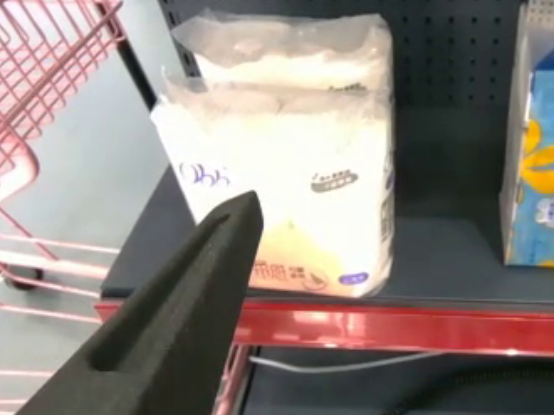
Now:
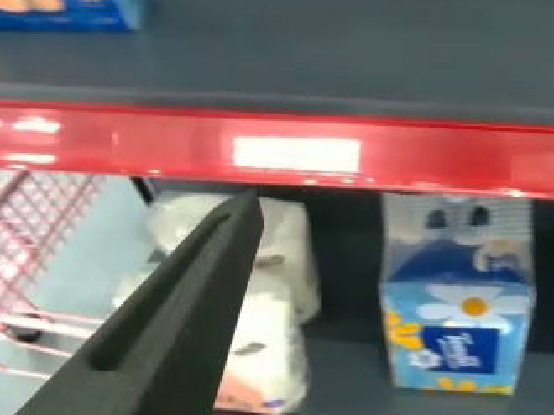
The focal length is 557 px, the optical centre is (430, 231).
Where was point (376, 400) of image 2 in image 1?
[481, 282]
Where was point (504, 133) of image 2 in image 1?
out of view
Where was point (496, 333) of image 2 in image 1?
out of view
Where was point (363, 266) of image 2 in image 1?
[442, 138]
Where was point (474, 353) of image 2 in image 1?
out of view
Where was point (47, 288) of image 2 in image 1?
[48, 226]
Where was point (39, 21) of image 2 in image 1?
out of view
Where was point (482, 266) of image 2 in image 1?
out of view
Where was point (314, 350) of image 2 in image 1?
[394, 226]
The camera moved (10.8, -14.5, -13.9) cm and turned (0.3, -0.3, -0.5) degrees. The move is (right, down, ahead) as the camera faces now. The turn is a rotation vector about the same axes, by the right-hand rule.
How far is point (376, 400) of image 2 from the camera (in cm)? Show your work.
Match in image 1: (481, 282)
Lens distortion: small
Corrected for the turn = (481, 282) rotated by (-0.3, 0.3, 0.5) degrees = (484, 285)
Shift in y = 285 - 400 = -115 px
Pixels from centre = 285 - 231 = 54 px
Depth = (focal length · move down - pixels from centre · move ahead) / shift = (557 · (-14.5) - 54 · (-13.9)) / (-115) = (-8076.5 - (-750.6)) / (-115) = -7325.9 / (-115) = 63.7 cm
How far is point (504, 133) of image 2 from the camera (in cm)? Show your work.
Match in image 1: out of view, so can't triangulate
Estimated depth ≈ 29.2 cm
